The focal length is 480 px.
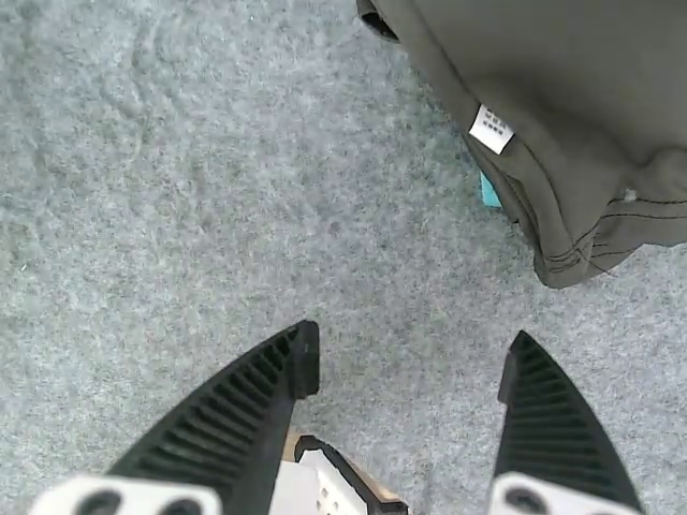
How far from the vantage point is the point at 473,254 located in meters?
0.238

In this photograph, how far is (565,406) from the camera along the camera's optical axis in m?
0.096

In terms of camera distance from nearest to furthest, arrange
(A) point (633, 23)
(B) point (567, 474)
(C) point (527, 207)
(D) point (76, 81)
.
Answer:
(B) point (567, 474) → (A) point (633, 23) → (C) point (527, 207) → (D) point (76, 81)

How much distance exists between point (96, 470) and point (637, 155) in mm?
309

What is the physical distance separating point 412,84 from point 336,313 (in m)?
0.115

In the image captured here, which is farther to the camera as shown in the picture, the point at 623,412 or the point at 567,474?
the point at 623,412

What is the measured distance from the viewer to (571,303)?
247 mm

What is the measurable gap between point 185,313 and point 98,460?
0.106m

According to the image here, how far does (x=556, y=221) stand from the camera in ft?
0.590

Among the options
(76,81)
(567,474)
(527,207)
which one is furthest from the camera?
(76,81)

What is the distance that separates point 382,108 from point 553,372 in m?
0.146

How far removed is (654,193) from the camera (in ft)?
0.601

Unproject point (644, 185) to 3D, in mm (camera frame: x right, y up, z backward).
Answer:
(110, 28, -184)

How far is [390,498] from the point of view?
284mm

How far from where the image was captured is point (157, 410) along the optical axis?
0.857 feet

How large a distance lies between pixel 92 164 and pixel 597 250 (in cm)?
22.5

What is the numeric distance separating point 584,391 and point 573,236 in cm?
11.9

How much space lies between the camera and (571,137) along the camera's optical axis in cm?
17.3

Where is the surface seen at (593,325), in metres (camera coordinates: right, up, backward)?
(0.124, -0.035, -0.251)

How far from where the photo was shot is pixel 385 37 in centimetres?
18.8

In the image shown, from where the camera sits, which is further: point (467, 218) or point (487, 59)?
point (467, 218)

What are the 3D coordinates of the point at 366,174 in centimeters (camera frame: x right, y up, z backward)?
(0.6, 3.9, -22.5)

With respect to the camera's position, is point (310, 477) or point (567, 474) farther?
point (310, 477)
